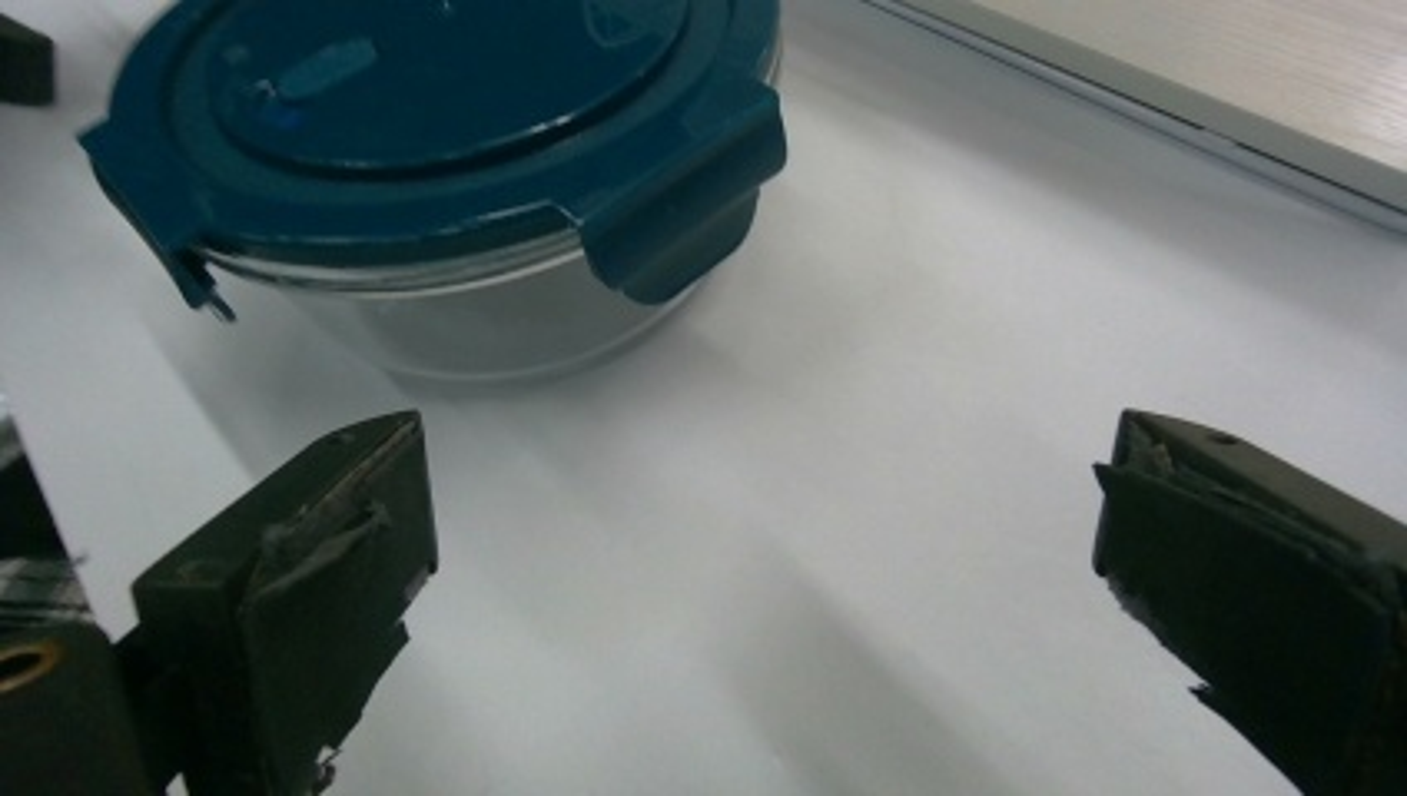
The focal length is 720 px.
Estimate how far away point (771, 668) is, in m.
0.147
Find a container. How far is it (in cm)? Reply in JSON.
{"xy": [476, 170], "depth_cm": 13.3}
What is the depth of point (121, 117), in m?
0.150
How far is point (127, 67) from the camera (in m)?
0.159
